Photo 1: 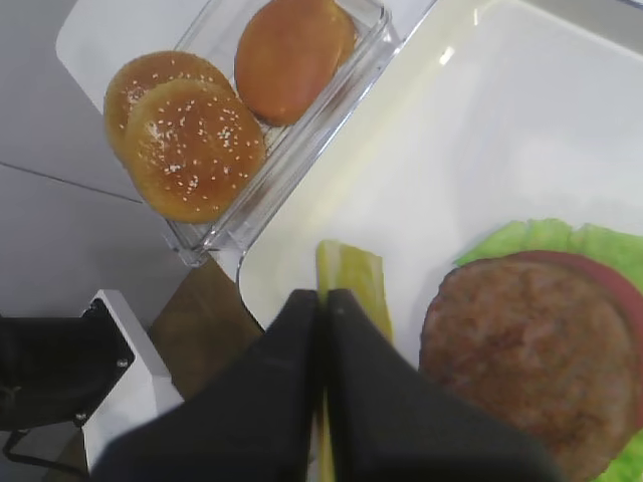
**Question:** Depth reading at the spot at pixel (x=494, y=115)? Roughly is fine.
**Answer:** Somewhere near 11 inches.

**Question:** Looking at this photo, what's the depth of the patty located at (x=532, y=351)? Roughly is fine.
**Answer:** 8 inches, roughly.

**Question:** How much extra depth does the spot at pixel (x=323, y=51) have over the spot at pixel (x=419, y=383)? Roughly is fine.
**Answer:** My estimate is 10 inches.

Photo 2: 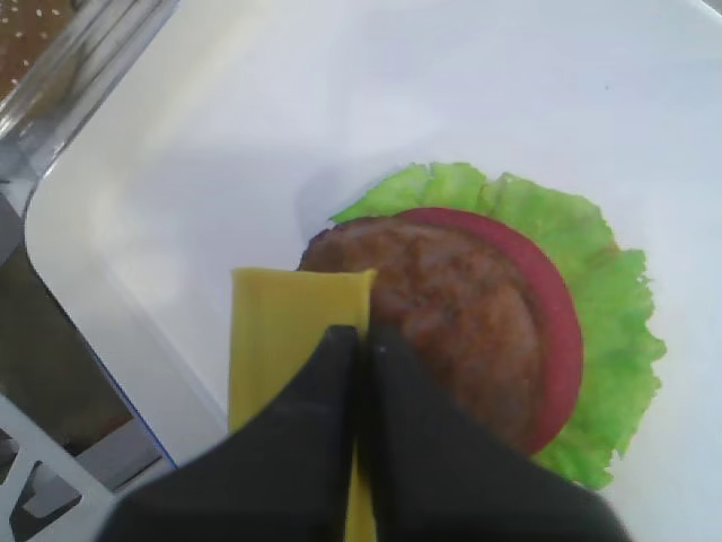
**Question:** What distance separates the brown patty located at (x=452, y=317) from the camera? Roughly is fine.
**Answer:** Around 6 inches.

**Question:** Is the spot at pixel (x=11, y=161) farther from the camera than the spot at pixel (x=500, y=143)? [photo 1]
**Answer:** yes

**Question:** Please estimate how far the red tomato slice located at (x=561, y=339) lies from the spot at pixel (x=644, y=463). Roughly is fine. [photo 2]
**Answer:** Straight line: 2 inches.

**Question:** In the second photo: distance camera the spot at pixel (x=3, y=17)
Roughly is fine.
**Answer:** I'd estimate 9 inches.

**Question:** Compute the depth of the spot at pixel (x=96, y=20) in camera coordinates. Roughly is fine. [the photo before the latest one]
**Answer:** Depth: 20 inches.

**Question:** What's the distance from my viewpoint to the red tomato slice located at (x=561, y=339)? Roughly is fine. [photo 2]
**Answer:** Roughly 6 inches from the viewpoint.

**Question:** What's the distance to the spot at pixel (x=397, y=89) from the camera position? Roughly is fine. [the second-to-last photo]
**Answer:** I'd say 12 inches.

